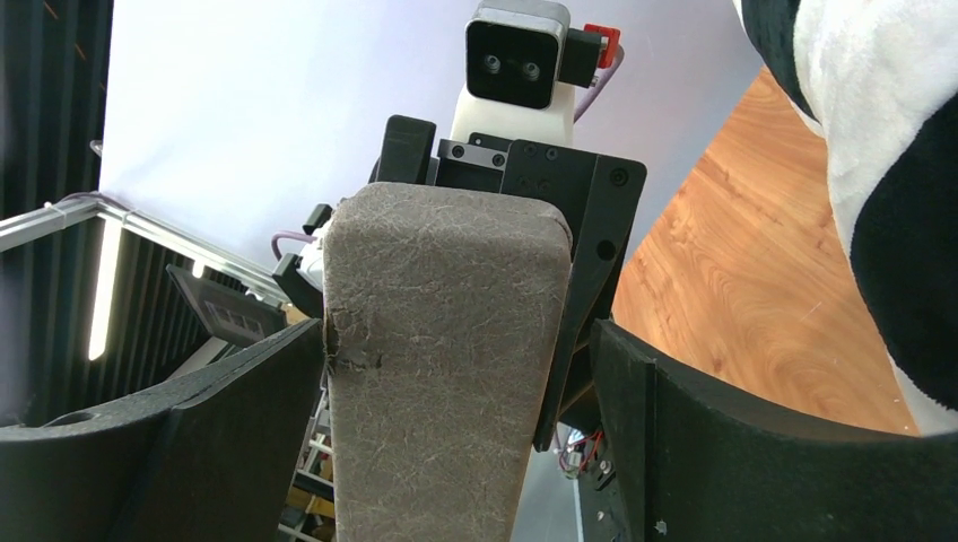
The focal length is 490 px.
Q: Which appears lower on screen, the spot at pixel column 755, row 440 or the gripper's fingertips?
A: the spot at pixel column 755, row 440
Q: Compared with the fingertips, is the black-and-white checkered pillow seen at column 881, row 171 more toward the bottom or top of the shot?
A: top
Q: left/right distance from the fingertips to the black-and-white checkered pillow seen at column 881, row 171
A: 156 mm to the right
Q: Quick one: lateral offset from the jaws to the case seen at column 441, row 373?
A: 4 mm to the left
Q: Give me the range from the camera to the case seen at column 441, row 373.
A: 142 mm
